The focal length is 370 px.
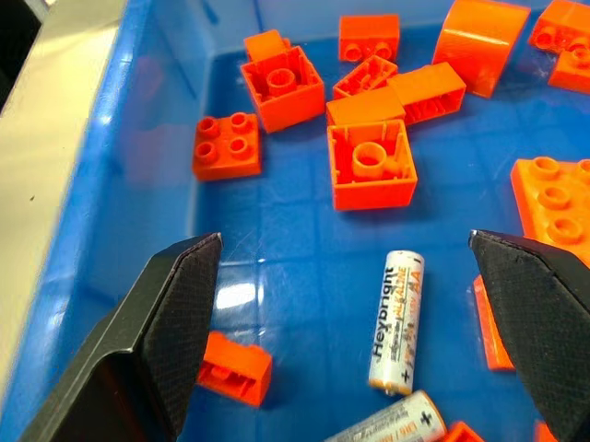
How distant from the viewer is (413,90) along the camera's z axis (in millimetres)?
170

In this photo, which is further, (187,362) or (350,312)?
(350,312)

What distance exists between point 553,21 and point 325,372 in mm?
201

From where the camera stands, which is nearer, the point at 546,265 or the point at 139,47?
the point at 546,265

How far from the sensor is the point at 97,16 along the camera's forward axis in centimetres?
26.6

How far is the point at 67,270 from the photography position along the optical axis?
0.299 feet

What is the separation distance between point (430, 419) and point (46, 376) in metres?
0.103

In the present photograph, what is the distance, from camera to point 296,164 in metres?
0.173

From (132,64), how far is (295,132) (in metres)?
0.079

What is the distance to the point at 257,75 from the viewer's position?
0.182 m

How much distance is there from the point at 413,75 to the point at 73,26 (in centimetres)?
24.6

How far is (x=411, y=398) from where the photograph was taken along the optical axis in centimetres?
11.3

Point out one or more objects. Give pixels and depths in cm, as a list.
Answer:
- battery [396,319]: 12.3 cm

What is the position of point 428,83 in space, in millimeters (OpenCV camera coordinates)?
(64, -65, 171)

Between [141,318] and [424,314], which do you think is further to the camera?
[424,314]

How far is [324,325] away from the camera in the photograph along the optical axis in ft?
0.447

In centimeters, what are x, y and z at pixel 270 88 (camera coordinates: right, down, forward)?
(-1.0, -6.4, 17.6)

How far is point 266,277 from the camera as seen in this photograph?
0.148 m
